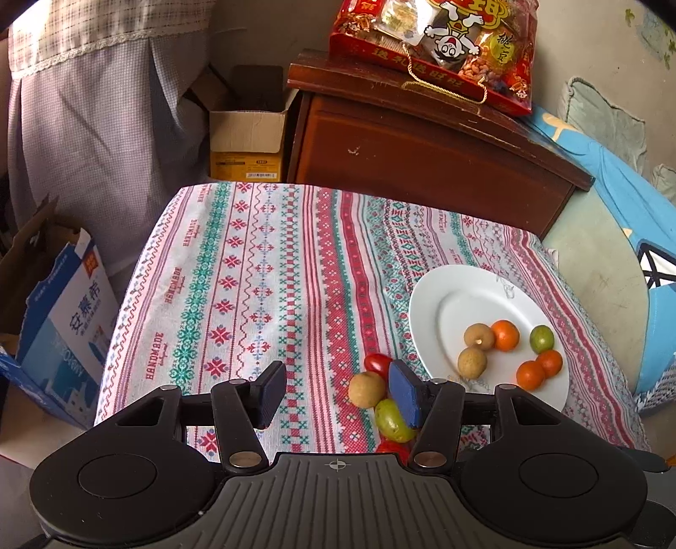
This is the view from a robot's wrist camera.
Input: Which has more distance from the camera: the tablecloth at [254, 296] or the red snack bag at [435, 47]? Reply in plain English.
Output: The more distant is the red snack bag.
Input: Range to the blue-and-white carton at [72, 334]? Reply in plain English.
Output: Approximately 33.7 cm.
Input: Depth estimate for the spot at pixel [316, 98], please. Reply in plain English.
Output: 31.4 cm, roughly.
Input: Compute the depth of the spot at pixel [295, 110] in camera coordinates. Reply in plain English.
Output: Around 45.9 cm.
Input: Of the spot at pixel [217, 262] and the spot at pixel [405, 387], which one is farther from the camera? Reply in plain English.
Output: The spot at pixel [217, 262] is the more distant one.
Input: The spot at pixel [225, 275] is how far from the camera? Reply in plain English.
Output: 27.8 cm.
Input: Estimate how far from the lens the spot at pixel [344, 269] is. Reply in plain English.
Output: It's roughly 31.8 cm from the lens.
